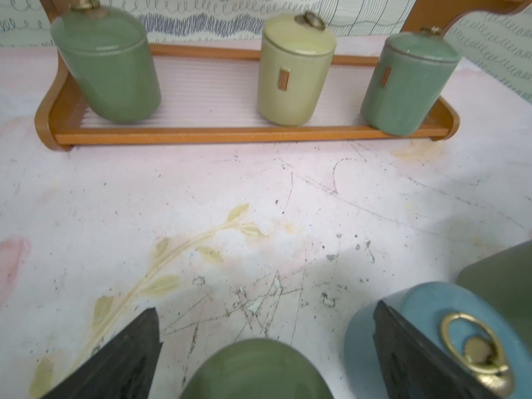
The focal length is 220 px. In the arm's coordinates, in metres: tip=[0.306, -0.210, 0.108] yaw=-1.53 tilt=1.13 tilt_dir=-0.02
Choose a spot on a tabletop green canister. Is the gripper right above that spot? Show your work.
Tabletop green canister: at (250, 369)
Spot straight below the gripper: (263, 329)
Offset right in the picture: about -0.006 m
Offset up in the picture: about -0.015 m
Picture right, in the arm's axes = (cos(yaw), sin(yaw)) = (cos(-1.53), sin(-1.53)) = (0.041, -0.999)
Picture up, in the arm's axes = (-sin(yaw), cos(yaw)) = (0.999, 0.041)
Move = offset right * picture right + offset up * picture up = -0.006 * (0.041, -0.999) + (-0.015) * (0.999, 0.041) = (-0.015, 0.005) m
Goal = tip + move = (0.306, -0.210) + (-0.015, 0.005) = (0.291, -0.205) m
Length of the move = sqrt((-0.015)^2 + 0.005^2) = 0.016 m
Lined up (within 0.02 m)? 0.016 < 0.02, so yes
